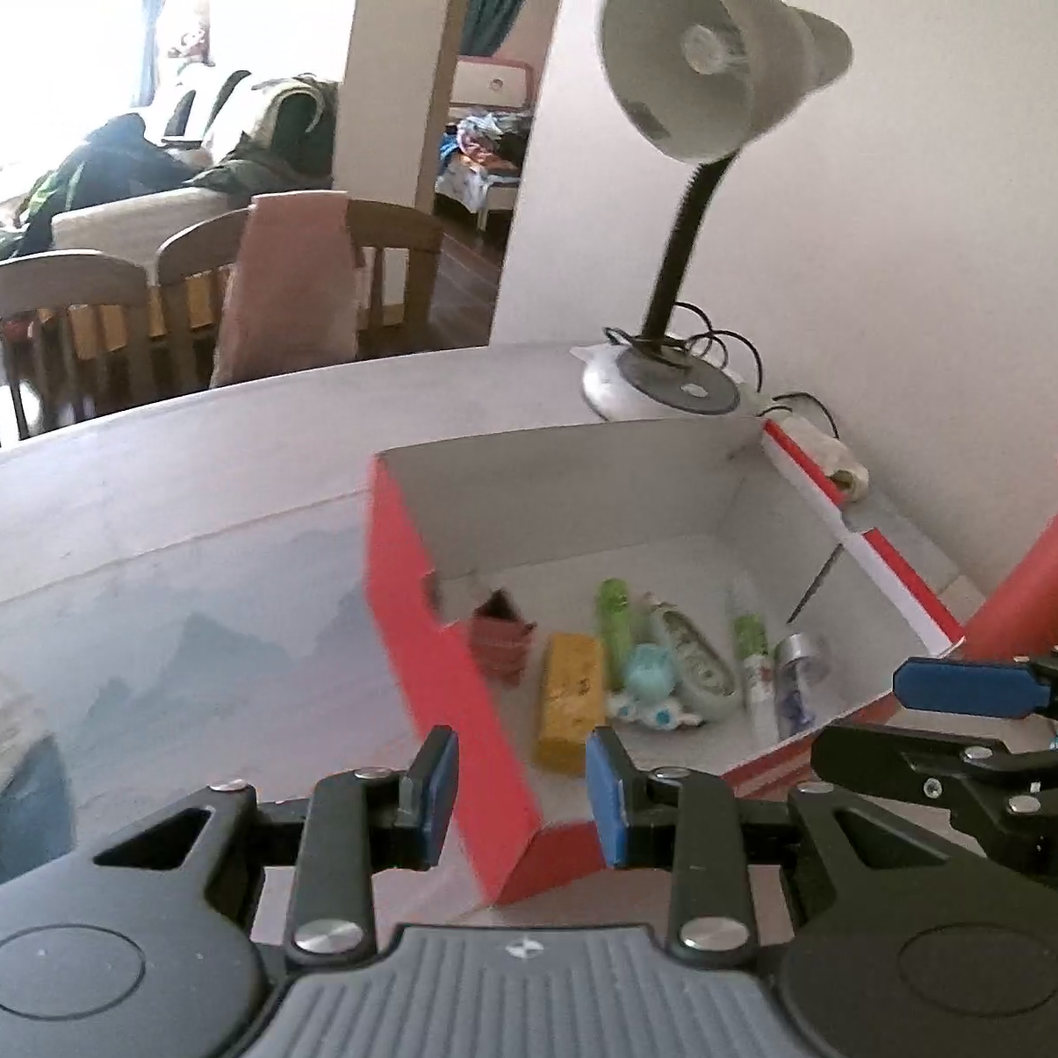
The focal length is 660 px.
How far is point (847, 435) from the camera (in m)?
0.675
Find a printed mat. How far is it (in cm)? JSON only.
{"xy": [89, 686], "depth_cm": 31.0}
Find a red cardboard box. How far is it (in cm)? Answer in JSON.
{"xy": [441, 666], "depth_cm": 27.7}
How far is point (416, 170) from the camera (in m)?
1.767
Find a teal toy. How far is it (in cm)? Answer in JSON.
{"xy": [648, 676], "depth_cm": 34.5}
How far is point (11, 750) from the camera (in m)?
0.271
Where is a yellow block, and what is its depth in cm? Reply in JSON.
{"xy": [572, 702], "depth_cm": 33.1}
